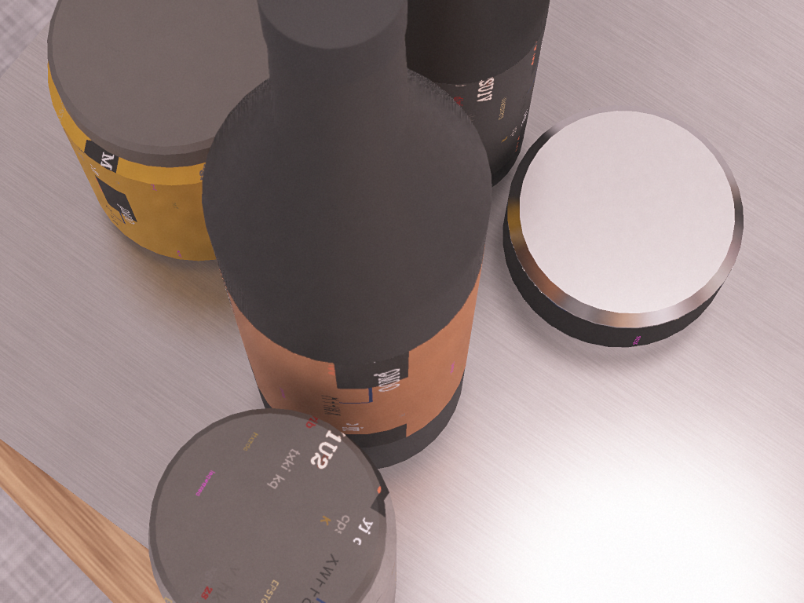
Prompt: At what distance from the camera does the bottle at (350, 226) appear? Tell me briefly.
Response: 15.6 in, roughly.

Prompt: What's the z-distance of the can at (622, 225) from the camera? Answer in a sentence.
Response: It's about 23.3 in away.

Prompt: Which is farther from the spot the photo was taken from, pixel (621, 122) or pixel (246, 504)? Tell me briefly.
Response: Looks like pixel (621, 122).

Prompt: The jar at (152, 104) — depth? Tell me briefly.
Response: 20.9 in from the camera.

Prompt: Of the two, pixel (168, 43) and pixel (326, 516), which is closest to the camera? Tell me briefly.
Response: Pixel (326, 516), I think.

